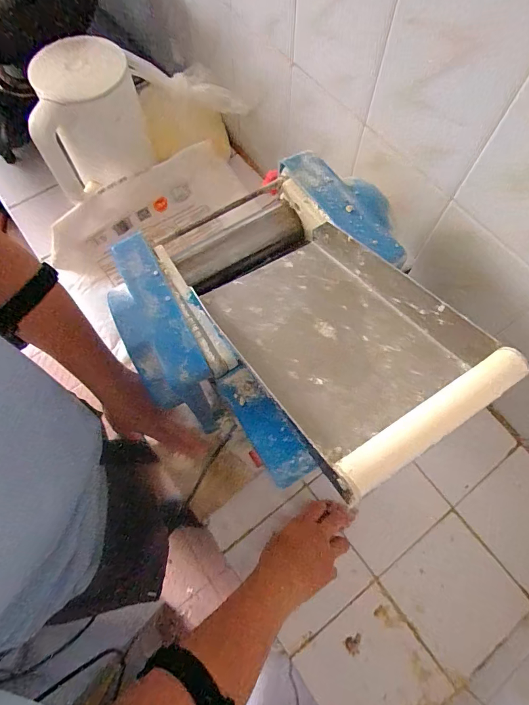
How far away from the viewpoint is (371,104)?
1.503 feet

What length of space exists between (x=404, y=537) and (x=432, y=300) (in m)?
0.367

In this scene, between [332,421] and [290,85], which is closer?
[332,421]

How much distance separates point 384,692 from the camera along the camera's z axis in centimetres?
47.0

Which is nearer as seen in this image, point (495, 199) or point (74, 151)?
point (495, 199)

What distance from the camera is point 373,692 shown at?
47.1cm

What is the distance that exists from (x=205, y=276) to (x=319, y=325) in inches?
6.05

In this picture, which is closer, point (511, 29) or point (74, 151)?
point (511, 29)

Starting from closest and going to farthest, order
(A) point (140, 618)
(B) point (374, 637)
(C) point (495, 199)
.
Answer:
(C) point (495, 199) < (B) point (374, 637) < (A) point (140, 618)

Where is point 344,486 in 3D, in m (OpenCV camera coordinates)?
(0.052, 0.086, 0.244)

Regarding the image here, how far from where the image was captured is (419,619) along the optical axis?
494mm

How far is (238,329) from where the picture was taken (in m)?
0.373

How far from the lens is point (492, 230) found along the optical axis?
1.353 ft

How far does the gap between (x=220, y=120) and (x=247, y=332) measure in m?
0.548

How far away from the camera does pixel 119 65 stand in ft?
1.819

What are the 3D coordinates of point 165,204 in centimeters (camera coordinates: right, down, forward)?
(-18.6, -27.7, 71.3)

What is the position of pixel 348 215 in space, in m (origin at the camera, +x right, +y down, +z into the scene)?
(0.090, -0.147, 0.409)

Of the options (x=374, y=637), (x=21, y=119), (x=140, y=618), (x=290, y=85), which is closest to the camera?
(x=374, y=637)

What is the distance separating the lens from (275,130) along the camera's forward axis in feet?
2.096

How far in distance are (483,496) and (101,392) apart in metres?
0.550

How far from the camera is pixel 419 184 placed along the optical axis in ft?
1.510

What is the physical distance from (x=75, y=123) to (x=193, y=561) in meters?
1.123

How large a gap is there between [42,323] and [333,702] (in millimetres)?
571
